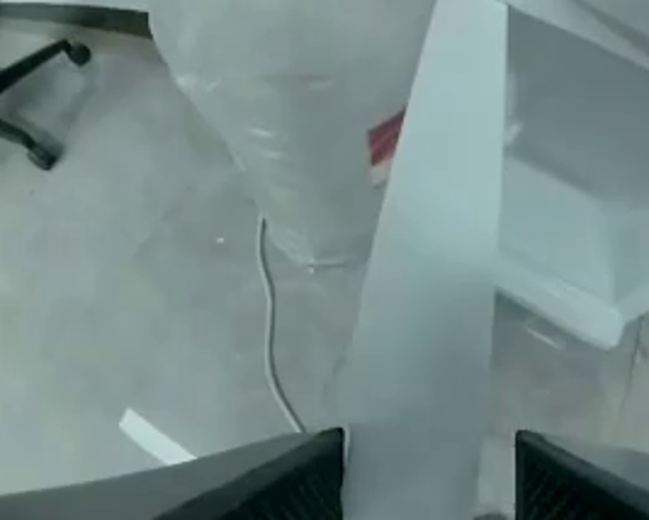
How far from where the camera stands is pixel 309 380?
0.488m

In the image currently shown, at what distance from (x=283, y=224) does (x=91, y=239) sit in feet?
1.370

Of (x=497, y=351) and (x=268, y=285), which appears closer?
(x=497, y=351)

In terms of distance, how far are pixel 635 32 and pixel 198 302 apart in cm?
59.3

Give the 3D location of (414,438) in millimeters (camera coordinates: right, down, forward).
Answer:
(23, 51, 95)

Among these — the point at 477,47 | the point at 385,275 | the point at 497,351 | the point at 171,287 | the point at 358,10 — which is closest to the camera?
the point at 385,275

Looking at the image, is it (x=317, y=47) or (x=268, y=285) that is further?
(x=268, y=285)

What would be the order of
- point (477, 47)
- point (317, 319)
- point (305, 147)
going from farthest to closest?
point (317, 319), point (305, 147), point (477, 47)

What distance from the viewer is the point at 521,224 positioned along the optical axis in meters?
0.438

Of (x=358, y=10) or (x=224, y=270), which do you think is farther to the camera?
(x=224, y=270)

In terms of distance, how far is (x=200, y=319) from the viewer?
559 millimetres

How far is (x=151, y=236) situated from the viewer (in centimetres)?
64.3

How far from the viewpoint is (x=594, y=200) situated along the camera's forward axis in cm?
40.6

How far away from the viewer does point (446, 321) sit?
10.2 cm

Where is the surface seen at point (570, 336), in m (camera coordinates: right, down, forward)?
(0.340, 0.112, 0.431)

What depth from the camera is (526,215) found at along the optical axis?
44.0 cm

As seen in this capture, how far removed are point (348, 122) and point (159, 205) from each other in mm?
470

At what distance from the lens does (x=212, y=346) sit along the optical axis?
53.7 cm

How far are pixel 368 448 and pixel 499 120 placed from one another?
13.6cm

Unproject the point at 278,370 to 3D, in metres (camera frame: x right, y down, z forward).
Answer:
(-0.066, 0.150, 0.502)

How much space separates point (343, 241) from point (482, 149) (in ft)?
1.235

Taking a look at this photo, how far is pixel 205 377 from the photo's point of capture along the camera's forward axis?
20.45 inches

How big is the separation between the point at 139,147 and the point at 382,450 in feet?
2.694
